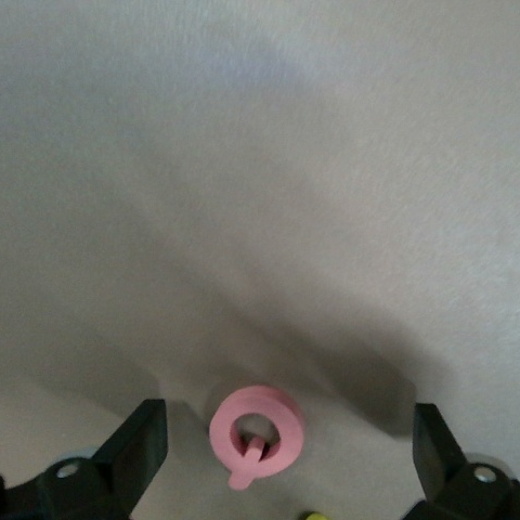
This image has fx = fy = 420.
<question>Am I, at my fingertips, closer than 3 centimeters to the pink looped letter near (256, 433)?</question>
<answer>Yes</answer>
